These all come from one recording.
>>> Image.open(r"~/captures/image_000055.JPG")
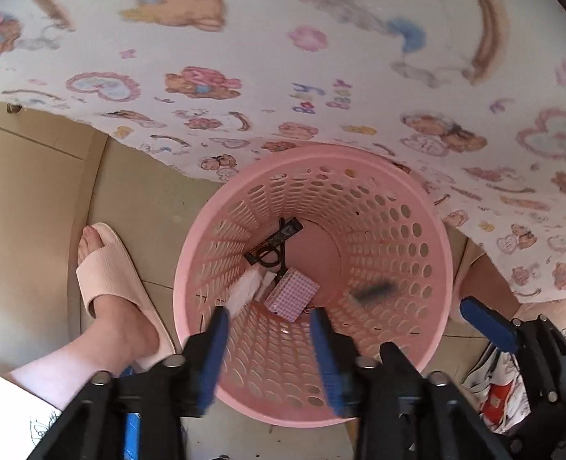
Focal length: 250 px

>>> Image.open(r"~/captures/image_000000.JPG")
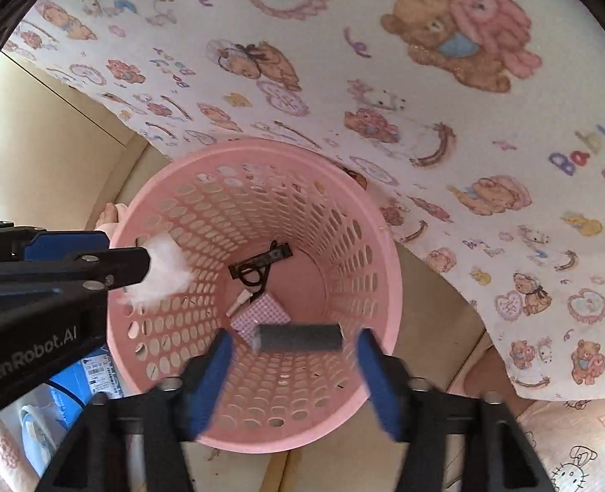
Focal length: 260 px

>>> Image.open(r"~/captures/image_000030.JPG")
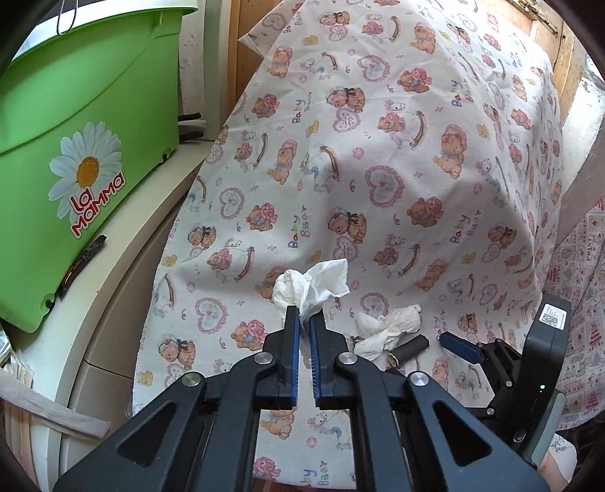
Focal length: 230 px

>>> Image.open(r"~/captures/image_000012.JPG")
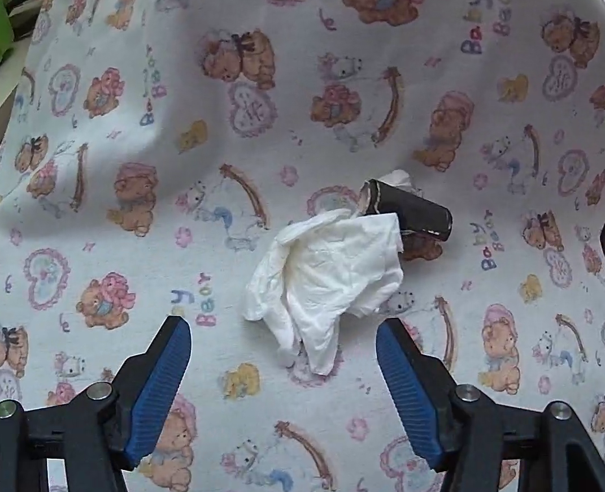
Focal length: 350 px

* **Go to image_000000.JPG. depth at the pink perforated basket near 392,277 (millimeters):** 162
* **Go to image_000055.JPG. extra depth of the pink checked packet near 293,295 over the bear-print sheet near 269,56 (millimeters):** 303
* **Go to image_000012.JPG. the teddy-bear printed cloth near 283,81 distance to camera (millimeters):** 143
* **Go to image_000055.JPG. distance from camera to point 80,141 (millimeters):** 276
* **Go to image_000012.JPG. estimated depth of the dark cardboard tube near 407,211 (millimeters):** 145
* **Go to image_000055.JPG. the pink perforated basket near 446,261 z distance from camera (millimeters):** 190
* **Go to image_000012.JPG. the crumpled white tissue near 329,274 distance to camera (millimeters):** 145
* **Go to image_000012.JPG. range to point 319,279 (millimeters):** 145
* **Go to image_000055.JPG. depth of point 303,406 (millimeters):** 197
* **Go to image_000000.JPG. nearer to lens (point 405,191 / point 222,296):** point 405,191
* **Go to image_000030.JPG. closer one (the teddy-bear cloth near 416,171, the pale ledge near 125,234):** teddy-bear cloth
